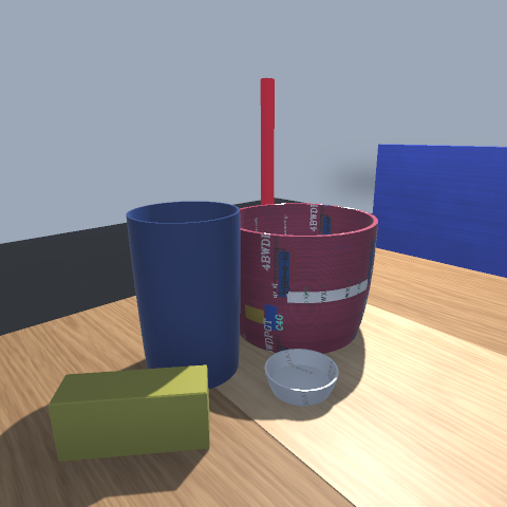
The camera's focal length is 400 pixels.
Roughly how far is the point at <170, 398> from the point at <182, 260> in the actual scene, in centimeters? 8.4
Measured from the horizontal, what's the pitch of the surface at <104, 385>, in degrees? 0
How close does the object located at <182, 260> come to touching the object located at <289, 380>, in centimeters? 2.5
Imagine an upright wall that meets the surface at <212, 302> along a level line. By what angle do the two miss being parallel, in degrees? 2
